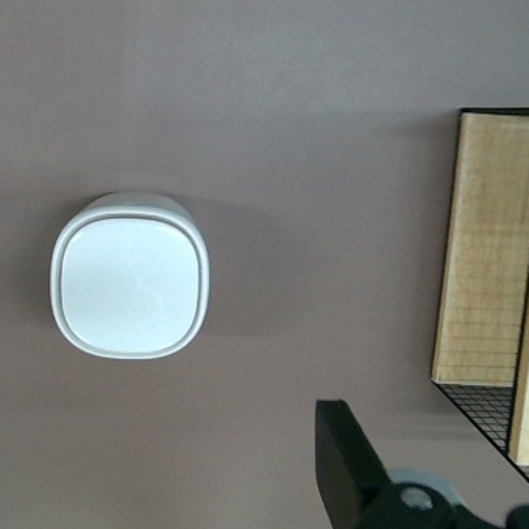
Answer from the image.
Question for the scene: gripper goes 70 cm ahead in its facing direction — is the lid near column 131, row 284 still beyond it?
No.
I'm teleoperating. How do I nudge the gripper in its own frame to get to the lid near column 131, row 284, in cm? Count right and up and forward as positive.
(-3.4, -6.8, 34.0)
